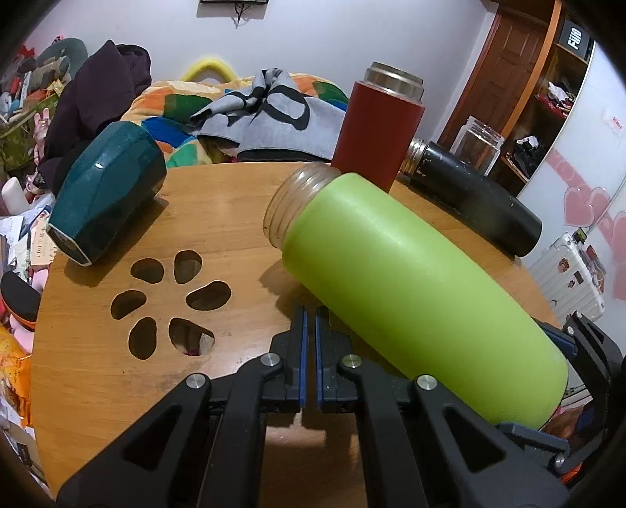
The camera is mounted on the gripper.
* **the surface at column 453, row 221 ↔ the surface at column 457, row 99 distance:** 246.8 cm
* **green cup position in the image:** column 411, row 289
